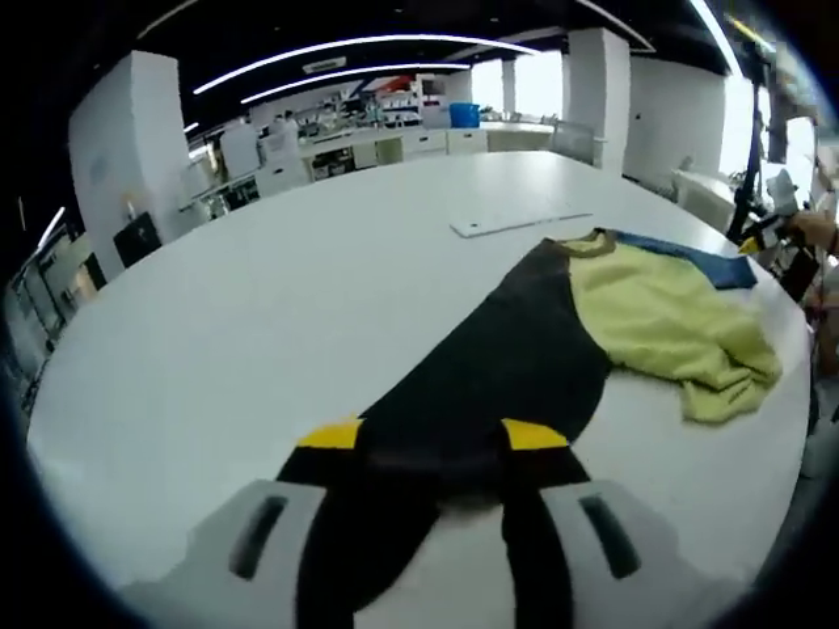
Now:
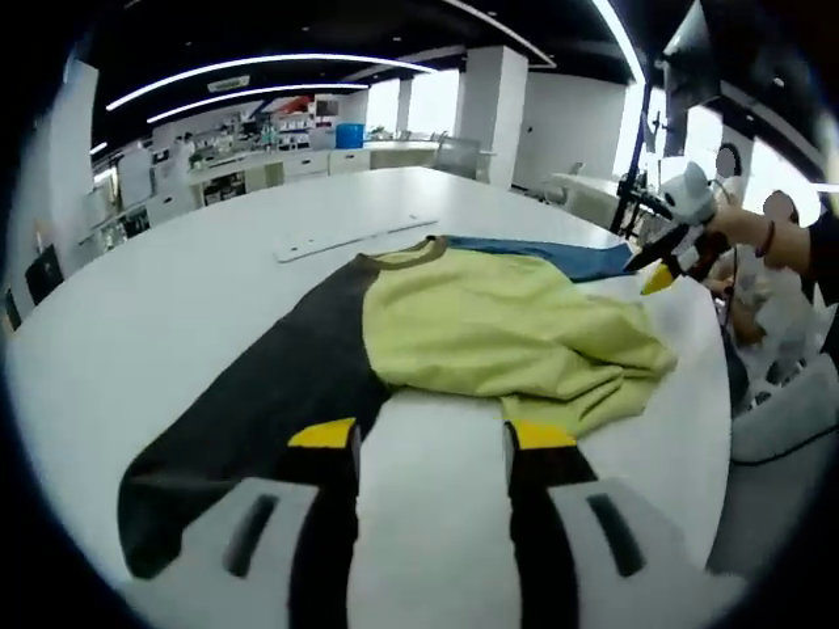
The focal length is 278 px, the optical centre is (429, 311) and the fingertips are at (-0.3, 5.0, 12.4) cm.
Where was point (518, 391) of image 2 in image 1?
[694, 378]
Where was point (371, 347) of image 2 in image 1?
[590, 328]
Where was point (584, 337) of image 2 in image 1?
[729, 339]
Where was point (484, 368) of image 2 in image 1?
[675, 355]
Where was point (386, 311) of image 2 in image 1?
[590, 295]
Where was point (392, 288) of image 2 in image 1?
[589, 275]
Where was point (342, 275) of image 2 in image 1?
[537, 258]
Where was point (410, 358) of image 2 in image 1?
[624, 340]
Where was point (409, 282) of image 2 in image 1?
[599, 271]
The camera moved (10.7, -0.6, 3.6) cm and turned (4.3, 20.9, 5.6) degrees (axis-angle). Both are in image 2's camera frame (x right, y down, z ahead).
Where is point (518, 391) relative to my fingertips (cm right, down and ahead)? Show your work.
Same point in image 1: (694, 378)
Lens distortion: too large to triangulate
Depth ~ 19.5 cm
Right of the camera ~ 6.7 cm
Down from the camera ~ 5.9 cm
From the fingertips = (right, down, depth) - fingertips = (6.7, 5.9, 19.5) - (-0.3, 5.0, 12.4) = (7.0, 0.9, 7.1) cm
Between the fingers? no
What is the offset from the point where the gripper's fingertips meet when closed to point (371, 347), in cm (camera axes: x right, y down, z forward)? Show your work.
Same point in image 1: (590, 328)
Lens distortion: too large to triangulate
Depth ~ 22.3 cm
Right of the camera = (x - centre x) * depth / focal length = (371 - 429) * 22.3 / 278 = -4.7 cm
Down from the camera = (y - centre y) * depth / focal length = (347 - 311) * 22.3 / 278 = 2.9 cm
From the fingertips = (right, down, depth) - fingertips = (-4.7, 2.9, 22.3) - (-0.3, 5.0, 12.4) = (-4.4, -2.1, 9.9) cm
Between the fingers? no
